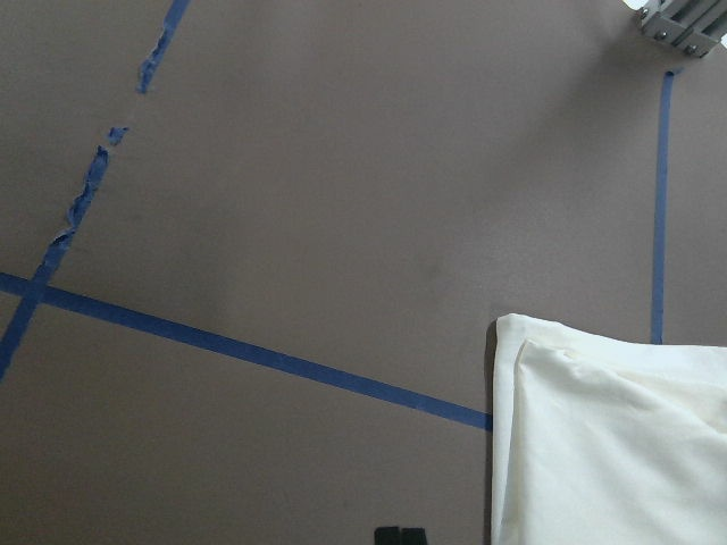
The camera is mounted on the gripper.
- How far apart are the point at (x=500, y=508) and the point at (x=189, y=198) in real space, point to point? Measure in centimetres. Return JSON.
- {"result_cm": 26.9}
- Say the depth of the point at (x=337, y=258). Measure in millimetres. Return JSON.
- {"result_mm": 343}
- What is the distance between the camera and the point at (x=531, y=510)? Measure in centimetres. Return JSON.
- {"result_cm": 31.9}
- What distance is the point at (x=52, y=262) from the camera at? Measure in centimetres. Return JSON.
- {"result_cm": 30.0}
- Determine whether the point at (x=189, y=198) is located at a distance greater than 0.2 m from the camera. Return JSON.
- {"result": true}
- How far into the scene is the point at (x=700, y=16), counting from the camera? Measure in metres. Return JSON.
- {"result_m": 0.446}
